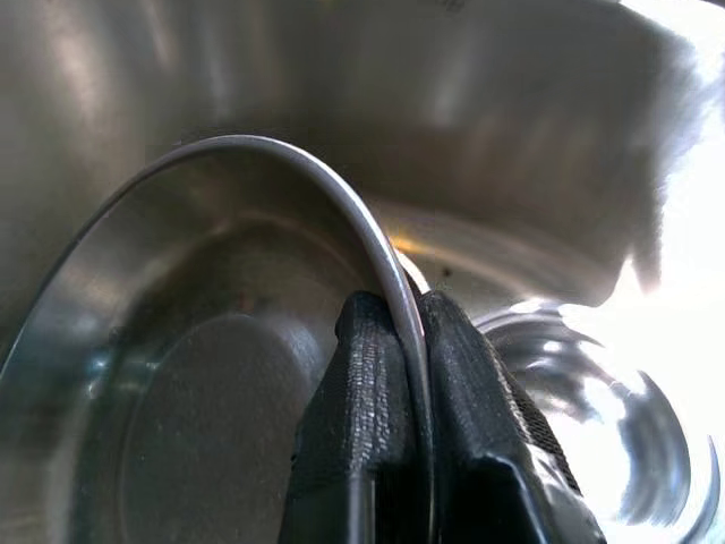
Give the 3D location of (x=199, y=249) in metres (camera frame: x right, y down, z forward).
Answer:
(-0.057, -0.006, 0.163)

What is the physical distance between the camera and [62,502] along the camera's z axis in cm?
15.8

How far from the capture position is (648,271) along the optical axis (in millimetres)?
288

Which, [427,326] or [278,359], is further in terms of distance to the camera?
[278,359]

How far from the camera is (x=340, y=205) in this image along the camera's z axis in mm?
93

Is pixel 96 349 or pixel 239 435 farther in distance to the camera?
pixel 96 349

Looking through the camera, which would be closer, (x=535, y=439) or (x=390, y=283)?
(x=535, y=439)

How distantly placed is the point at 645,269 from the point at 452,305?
10.32 inches

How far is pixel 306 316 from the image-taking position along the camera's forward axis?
0.445ft

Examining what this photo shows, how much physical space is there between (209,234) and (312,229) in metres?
0.048

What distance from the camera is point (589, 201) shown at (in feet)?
0.988

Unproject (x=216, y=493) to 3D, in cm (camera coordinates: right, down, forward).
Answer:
(-4.3, 6.7, 13.6)

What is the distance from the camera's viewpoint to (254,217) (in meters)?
0.145

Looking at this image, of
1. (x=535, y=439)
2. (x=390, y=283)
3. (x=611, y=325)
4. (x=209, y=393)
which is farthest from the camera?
(x=611, y=325)

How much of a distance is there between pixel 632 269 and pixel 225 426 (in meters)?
0.272

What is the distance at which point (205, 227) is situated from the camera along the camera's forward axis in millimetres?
158

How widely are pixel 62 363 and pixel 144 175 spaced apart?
79mm

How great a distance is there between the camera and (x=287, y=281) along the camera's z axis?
14.2 centimetres

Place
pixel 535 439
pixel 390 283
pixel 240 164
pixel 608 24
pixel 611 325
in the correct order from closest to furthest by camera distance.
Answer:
pixel 535 439
pixel 390 283
pixel 240 164
pixel 608 24
pixel 611 325

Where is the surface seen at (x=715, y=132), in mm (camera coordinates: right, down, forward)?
(178, -69, 230)

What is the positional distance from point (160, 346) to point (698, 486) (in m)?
0.278

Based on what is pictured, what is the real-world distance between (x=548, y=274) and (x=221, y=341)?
0.270 metres

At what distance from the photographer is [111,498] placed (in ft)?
0.525
